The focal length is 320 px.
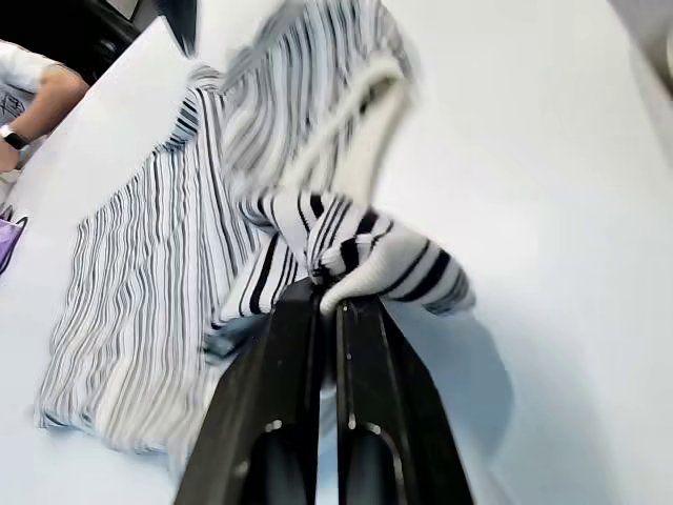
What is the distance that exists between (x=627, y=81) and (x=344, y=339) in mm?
167

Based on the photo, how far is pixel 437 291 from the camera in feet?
0.281

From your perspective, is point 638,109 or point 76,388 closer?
point 638,109

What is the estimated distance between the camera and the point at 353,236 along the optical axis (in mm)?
88

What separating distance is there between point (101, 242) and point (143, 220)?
0.085m

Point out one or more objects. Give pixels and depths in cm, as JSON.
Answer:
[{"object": "T-shirt", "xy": [368, 259], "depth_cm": 7.8}]

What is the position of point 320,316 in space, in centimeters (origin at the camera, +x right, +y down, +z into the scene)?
(-0.4, 1.1, 7.5)

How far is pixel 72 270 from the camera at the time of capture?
367mm

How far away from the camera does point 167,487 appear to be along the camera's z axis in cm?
17.7

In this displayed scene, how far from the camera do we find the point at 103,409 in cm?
21.3

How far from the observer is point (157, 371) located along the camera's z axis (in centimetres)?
20.1

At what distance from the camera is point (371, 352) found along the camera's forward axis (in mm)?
64

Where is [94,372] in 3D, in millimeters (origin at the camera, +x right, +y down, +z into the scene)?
(-183, 77, 238)

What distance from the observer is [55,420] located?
0.259 meters

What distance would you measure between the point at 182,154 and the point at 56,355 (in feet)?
0.729

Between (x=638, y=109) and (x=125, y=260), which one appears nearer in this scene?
(x=638, y=109)

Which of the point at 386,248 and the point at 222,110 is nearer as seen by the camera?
the point at 386,248

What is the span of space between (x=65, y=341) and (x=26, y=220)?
1.710 feet
